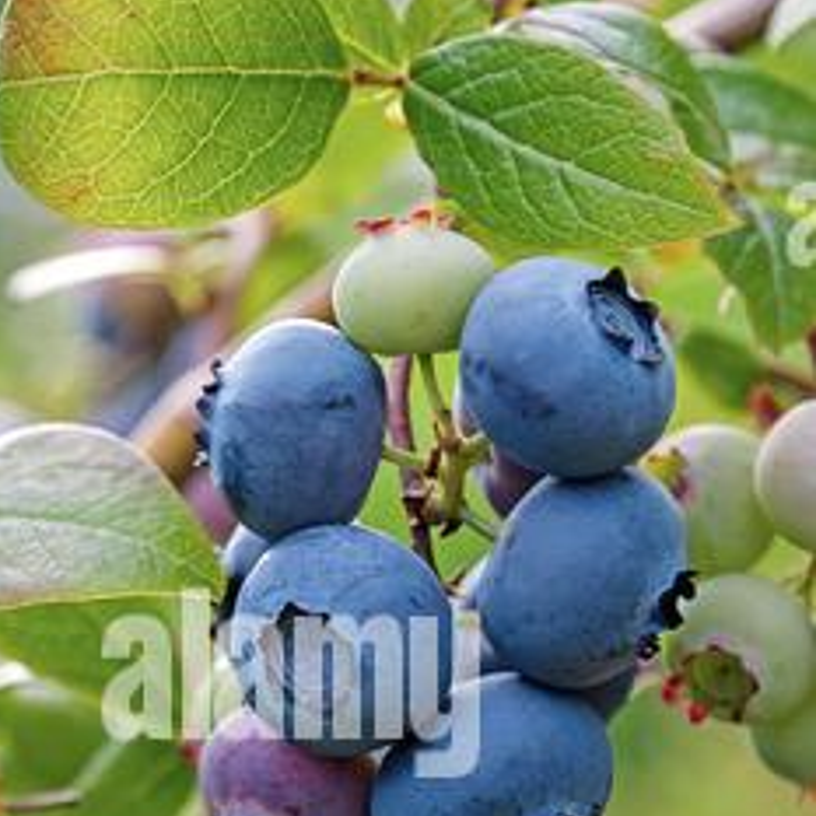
(1) Please report the distance between the lens and the blueberry @ <344, 639>. A rough figure will do.
Solution: I'd say 11 inches.
(2) How far away from the viewer does the unripe green blueberry @ <411, 288> sit? A rough figure will do.
Solution: Depth: 11 inches.
(3) What's the distance from my viewpoint to the cluster of blueberries @ <439, 646>? A rough figure will do.
Solution: Approximately 11 inches.
